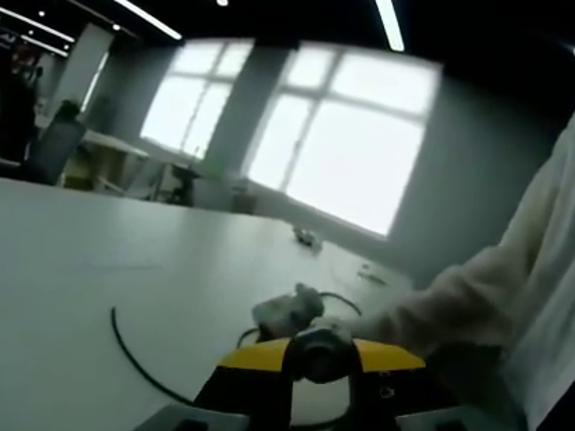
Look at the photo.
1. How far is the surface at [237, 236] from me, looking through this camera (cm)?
136
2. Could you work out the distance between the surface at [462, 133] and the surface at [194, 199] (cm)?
217
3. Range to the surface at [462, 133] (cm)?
211
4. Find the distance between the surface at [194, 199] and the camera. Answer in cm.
163
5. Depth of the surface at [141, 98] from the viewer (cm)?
409
